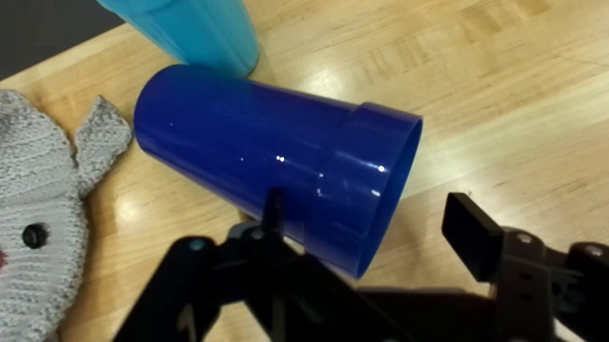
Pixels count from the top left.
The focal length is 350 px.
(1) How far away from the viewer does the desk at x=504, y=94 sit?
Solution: 0.22 meters.
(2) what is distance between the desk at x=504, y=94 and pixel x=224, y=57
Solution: 0.18 meters.
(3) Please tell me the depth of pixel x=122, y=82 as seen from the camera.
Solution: 0.29 meters.
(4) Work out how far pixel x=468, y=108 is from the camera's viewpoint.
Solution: 0.23 meters.
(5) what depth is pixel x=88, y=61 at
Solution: 0.30 meters.
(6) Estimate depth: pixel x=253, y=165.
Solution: 0.16 meters.
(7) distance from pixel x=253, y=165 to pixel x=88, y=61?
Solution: 0.23 meters.
